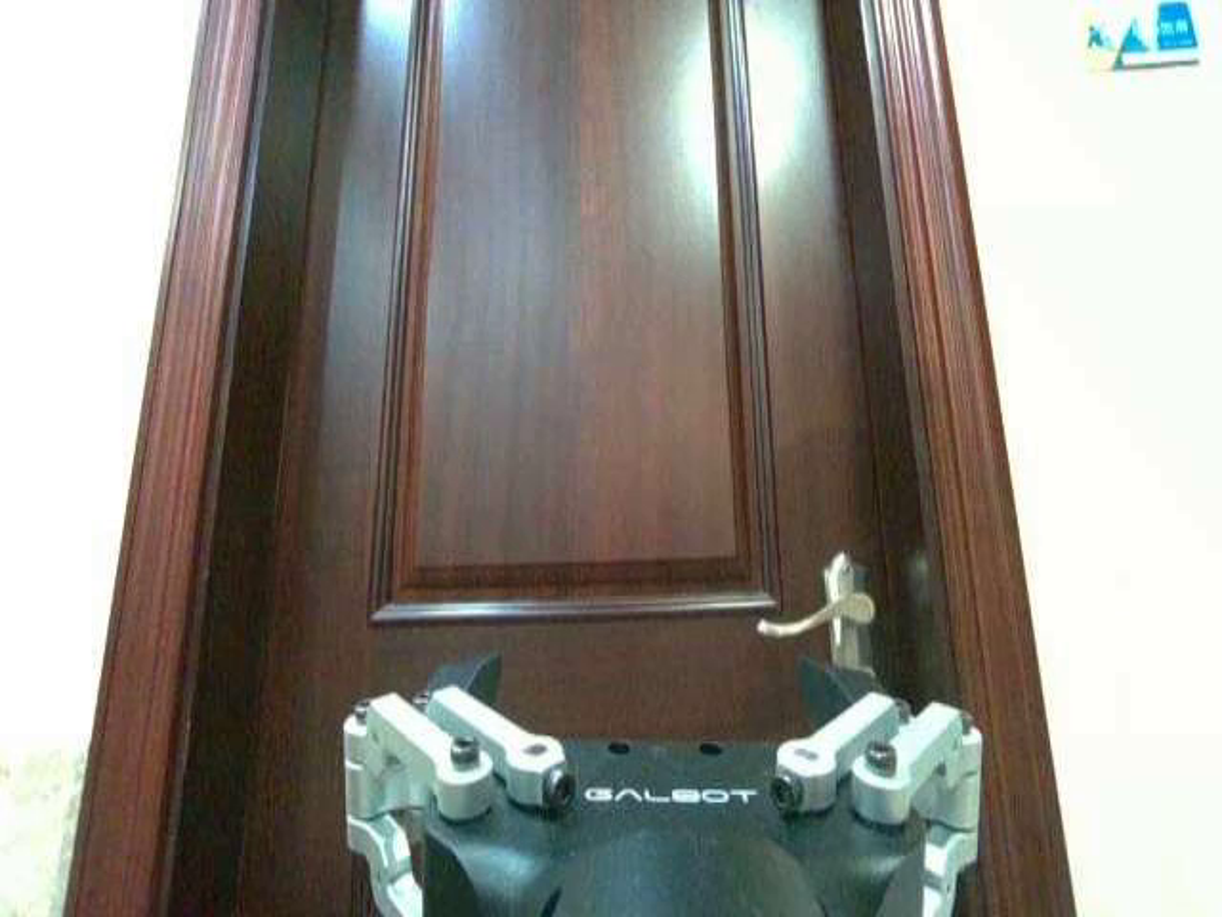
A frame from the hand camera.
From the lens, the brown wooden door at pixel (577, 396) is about 72.6 cm away.
